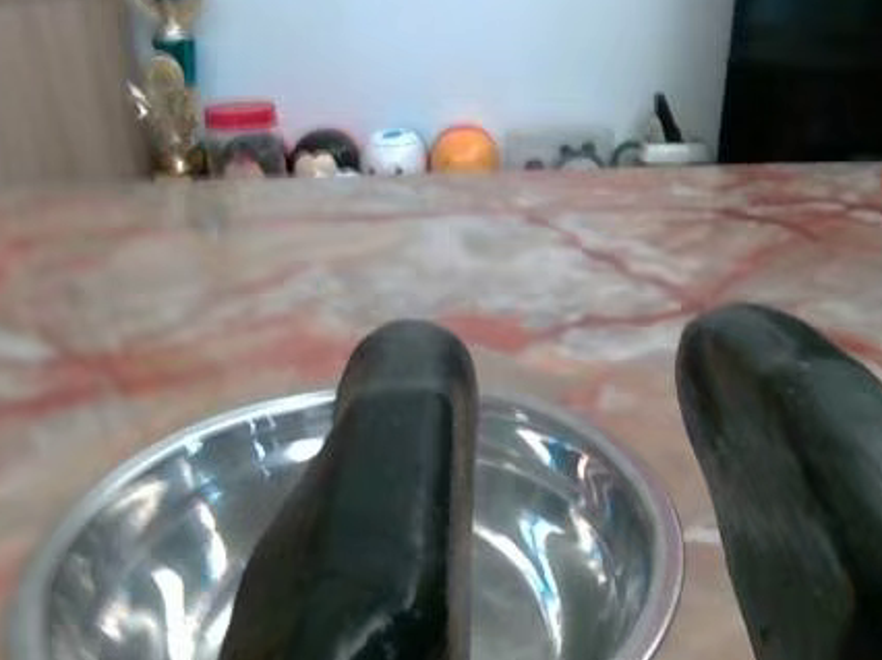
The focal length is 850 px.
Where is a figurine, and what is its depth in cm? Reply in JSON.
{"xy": [396, 154], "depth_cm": 126.0}
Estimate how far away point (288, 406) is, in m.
0.249
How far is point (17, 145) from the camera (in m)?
0.944
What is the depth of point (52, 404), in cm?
37.2
